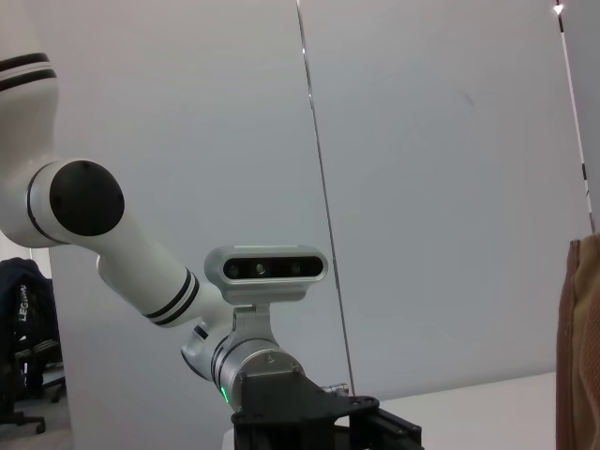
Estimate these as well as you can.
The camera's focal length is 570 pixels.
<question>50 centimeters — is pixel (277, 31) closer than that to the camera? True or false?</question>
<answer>false</answer>
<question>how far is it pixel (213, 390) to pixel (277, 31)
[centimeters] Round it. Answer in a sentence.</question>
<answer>It comes to 54 centimeters.</answer>
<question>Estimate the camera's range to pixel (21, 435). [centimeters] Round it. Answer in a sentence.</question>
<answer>I'd say 265 centimeters.</answer>
